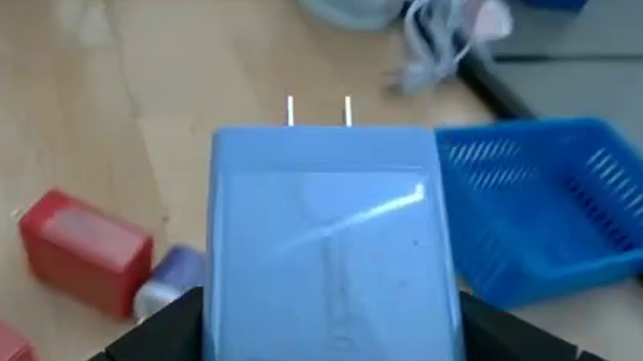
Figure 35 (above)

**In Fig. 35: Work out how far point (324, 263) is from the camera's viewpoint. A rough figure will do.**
88 mm

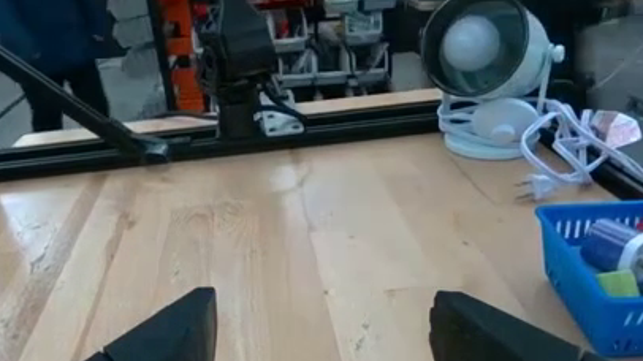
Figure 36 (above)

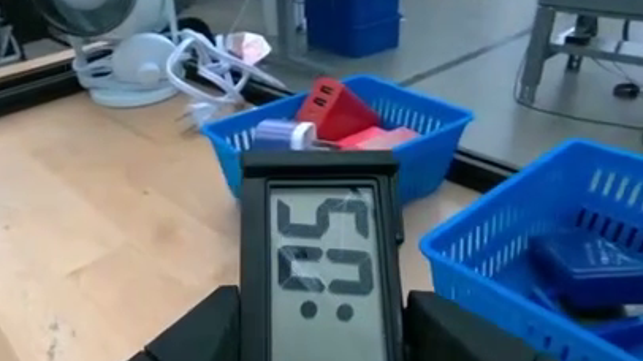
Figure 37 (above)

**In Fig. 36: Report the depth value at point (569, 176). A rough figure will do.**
518 mm

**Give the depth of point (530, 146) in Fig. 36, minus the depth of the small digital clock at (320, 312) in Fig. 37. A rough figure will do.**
471 mm

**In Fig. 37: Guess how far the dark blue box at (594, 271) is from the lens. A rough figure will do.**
261 mm

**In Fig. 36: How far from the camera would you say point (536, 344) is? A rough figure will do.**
78 mm

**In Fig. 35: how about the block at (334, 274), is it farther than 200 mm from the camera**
no

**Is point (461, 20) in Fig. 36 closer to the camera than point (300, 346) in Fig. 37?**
no

